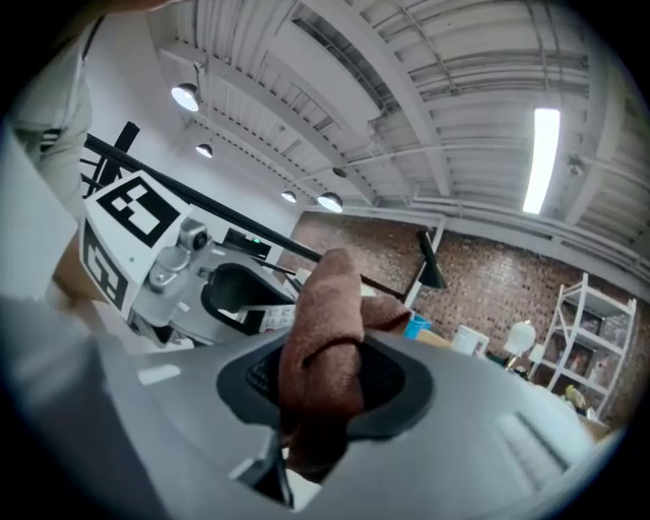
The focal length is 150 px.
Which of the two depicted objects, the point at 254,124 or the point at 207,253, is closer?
the point at 207,253

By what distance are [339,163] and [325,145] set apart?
0.45m

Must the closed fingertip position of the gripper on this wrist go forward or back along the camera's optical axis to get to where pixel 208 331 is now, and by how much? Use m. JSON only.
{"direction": "back", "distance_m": 0.021}

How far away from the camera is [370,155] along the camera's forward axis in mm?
2500

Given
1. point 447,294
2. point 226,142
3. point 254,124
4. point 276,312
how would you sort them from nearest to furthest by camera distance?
1. point 276,312
2. point 447,294
3. point 254,124
4. point 226,142

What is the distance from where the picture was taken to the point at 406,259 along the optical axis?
8.737ft

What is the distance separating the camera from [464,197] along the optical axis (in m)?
2.00

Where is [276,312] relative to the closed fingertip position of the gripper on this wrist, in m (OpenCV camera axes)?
(-0.049, 0.012, 0.051)

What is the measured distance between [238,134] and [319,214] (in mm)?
3630

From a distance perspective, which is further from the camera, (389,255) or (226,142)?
(226,142)

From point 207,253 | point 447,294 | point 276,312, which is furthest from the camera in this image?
point 447,294

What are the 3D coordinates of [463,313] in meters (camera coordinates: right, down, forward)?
(1.939, 0.860, 1.663)

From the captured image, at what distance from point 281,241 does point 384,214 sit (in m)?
2.98

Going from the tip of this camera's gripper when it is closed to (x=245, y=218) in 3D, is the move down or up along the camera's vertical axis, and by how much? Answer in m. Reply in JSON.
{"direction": "up", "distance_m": 0.261}

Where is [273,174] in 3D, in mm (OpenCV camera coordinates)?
(-2020, -2980, 5241)

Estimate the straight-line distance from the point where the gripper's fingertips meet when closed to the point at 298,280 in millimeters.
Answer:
918

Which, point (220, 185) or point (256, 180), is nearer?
point (220, 185)

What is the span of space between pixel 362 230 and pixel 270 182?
3968mm

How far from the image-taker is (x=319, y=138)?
2509mm

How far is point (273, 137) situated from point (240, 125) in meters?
1.09

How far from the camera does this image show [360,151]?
2.52 m

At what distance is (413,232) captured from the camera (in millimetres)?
2747

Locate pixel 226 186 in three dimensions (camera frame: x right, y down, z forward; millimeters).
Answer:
(-3453, -2298, 4482)

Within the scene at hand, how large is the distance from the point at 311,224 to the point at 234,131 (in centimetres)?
386.8

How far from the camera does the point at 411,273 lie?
8.172 feet

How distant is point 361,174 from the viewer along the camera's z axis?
3142 millimetres

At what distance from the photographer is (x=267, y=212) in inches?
218.44
